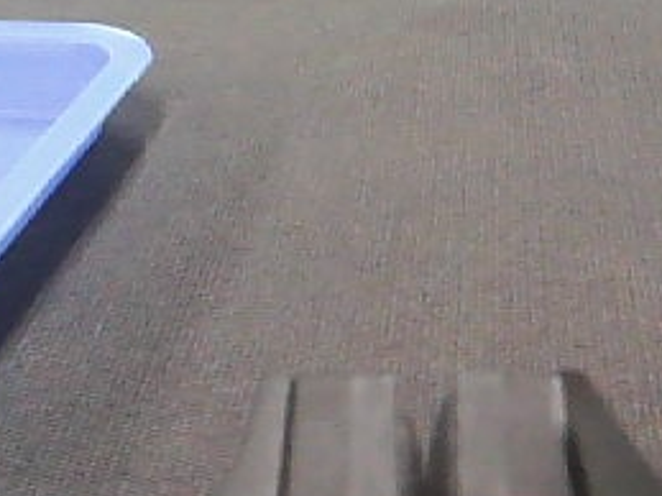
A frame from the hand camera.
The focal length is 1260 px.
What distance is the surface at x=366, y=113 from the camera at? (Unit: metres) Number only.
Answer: 0.464
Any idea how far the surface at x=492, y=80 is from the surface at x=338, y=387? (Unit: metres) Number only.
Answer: 0.381
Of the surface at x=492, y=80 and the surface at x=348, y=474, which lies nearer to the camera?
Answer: surface at x=348, y=474
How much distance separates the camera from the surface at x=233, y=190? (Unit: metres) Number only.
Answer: 0.424
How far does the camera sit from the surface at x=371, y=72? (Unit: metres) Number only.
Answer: 0.493
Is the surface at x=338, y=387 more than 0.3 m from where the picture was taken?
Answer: Nope.
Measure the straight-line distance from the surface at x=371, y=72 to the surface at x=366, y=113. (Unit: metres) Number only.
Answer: 0.035
